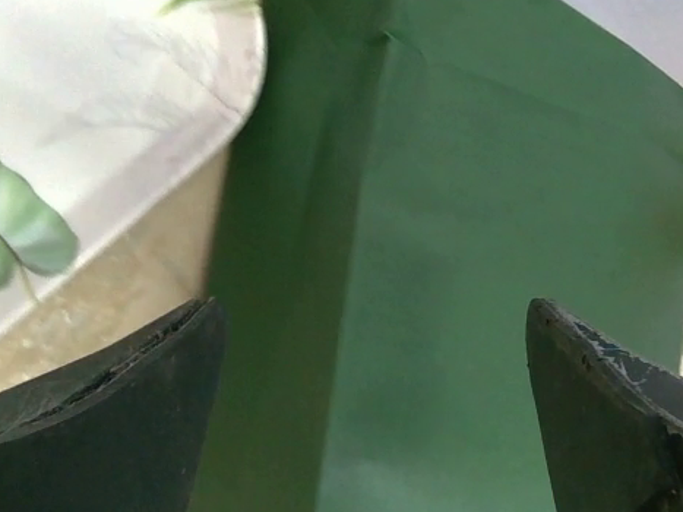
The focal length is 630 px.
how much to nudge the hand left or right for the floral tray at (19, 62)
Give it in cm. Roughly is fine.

Estimate: 11 cm to the left.

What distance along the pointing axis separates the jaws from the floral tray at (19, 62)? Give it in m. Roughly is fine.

About 0.08 m.

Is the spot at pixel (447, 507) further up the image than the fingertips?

No.

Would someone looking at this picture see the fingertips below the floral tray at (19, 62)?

Yes.

